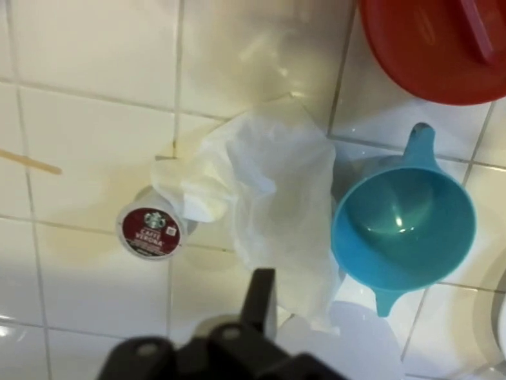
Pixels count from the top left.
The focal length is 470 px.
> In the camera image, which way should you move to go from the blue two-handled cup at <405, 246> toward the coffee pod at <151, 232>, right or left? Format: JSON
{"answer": "left"}
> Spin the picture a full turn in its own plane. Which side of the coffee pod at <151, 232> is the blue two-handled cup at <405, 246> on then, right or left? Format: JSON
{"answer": "right"}
